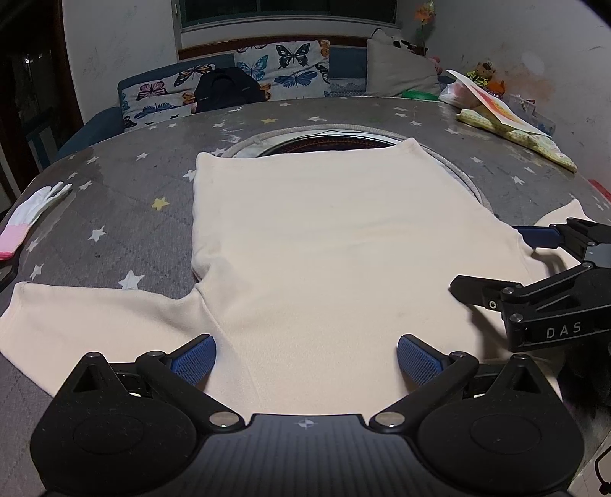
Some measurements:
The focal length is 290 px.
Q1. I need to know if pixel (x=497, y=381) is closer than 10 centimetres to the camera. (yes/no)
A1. yes

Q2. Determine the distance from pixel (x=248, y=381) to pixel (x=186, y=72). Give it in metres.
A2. about 1.822 metres

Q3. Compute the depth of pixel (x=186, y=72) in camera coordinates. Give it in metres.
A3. about 1.285 metres

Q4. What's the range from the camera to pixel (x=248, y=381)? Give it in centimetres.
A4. about 13.7 centimetres

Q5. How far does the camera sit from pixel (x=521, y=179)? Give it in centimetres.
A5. about 32.3 centimetres

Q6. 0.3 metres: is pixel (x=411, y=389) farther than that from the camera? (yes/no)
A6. no

